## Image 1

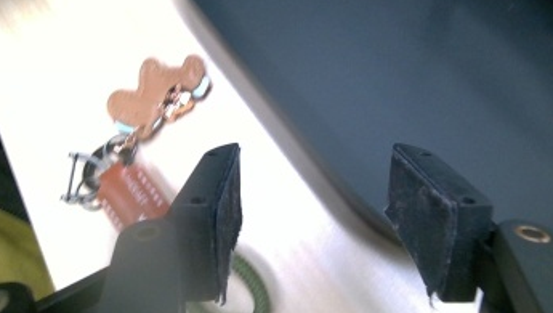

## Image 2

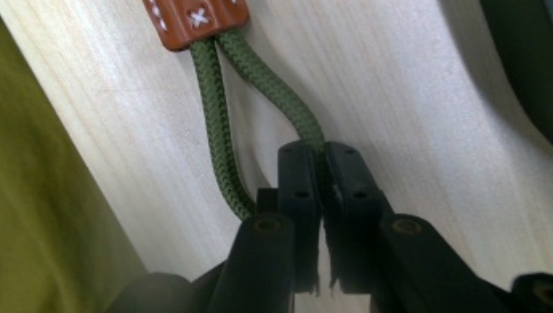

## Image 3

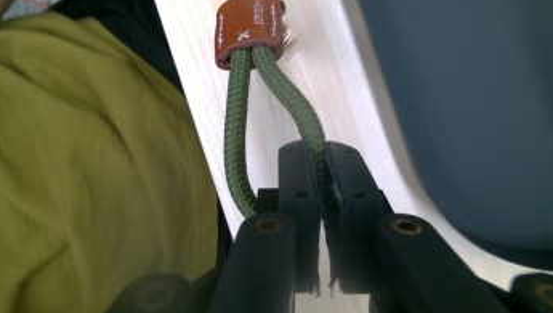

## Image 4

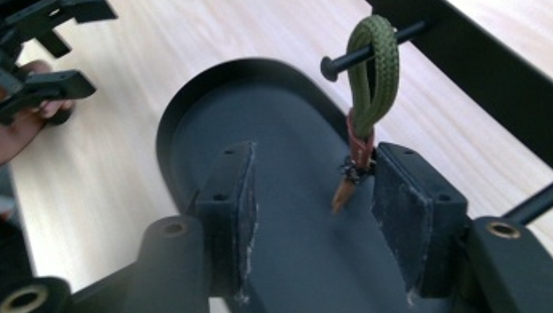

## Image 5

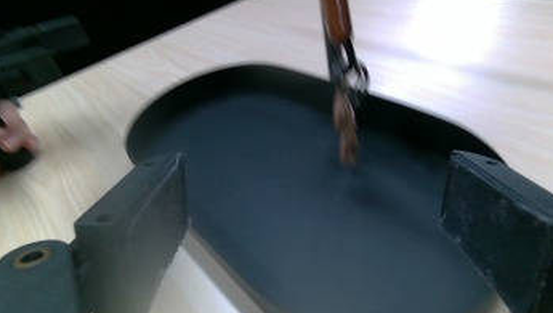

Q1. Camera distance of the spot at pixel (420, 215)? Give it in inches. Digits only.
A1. 7.9

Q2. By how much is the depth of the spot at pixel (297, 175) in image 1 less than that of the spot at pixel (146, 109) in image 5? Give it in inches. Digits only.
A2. 5.5

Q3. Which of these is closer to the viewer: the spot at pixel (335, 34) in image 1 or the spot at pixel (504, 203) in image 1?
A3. spot at pixel (504, 203) in image 1

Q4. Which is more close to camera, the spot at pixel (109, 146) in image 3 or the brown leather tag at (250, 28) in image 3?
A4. brown leather tag at (250, 28) in image 3

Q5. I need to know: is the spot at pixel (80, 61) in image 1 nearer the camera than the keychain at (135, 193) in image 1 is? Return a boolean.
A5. false

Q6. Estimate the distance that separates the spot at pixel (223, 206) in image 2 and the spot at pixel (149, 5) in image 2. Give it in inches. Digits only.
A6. 2.6

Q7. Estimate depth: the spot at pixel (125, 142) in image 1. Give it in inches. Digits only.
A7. 7.3

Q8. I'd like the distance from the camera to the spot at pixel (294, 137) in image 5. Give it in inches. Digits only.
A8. 11.1

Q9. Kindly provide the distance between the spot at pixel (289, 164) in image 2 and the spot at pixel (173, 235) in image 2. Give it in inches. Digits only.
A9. 2.5

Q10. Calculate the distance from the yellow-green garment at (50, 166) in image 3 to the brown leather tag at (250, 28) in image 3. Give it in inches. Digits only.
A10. 9.4

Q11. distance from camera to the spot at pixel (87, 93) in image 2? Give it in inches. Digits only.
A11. 4.5

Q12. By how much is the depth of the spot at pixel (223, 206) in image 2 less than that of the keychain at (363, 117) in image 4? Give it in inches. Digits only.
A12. 1.2

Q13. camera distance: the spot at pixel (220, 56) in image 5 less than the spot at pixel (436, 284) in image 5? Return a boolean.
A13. false

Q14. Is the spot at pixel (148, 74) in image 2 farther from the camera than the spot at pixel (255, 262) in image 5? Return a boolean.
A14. false

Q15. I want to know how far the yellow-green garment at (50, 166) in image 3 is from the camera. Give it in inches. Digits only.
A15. 11.3

